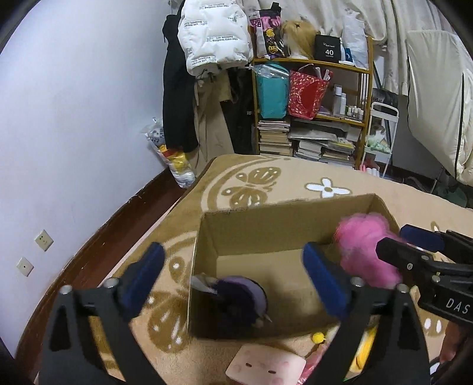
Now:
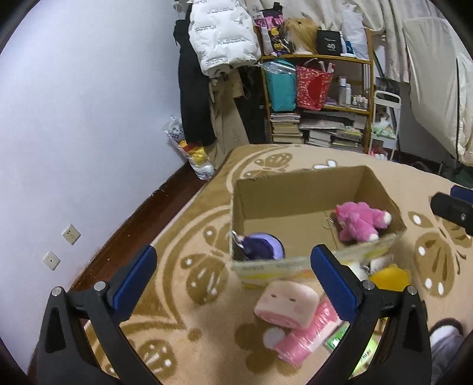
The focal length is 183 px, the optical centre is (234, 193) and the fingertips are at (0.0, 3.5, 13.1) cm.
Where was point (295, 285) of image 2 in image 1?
[276, 351]
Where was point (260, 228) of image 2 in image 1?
[237, 268]
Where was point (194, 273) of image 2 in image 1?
[157, 315]
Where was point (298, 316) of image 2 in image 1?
out of view
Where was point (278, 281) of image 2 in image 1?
[254, 345]
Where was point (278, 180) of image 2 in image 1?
[259, 212]
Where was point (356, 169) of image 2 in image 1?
[363, 198]
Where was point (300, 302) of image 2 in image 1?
[282, 373]
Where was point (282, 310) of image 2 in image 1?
[259, 382]
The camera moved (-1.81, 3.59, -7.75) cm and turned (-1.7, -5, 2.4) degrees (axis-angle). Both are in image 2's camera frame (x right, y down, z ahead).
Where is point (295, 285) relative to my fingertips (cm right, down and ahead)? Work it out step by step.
Match in image 1: (276, 351)
Lens distortion: too large to triangulate
Estimated depth ≈ 20.4 cm
Right of the camera ≈ 7.9 cm
Down from the camera ≈ 11.8 cm
Offset = (right, down, depth) - fingertips = (7.9, 11.8, 20.4) - (0.0, 3.5, 13.1) = (7.9, 8.3, 7.3) cm
Would closing now pinch that exact spot? no
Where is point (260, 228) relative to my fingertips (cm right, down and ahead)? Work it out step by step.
Match in image 1: (237, 268)
Lens distortion: too large to triangulate
Estimated depth ≈ 34.2 cm
Right of the camera = (x - centre x) * depth / focal length = (260 - 234) * 34.2 / 183 = 4.9 cm
Down from the camera = (y - centre y) * depth / focal length = (228 - 193) * 34.2 / 183 = 6.5 cm
Offset = (right, down, depth) - fingertips = (4.9, 6.5, 34.2) - (0.0, 3.5, 13.1) = (4.9, 3.0, 21.1) cm
Would closing now pinch that exact spot? no
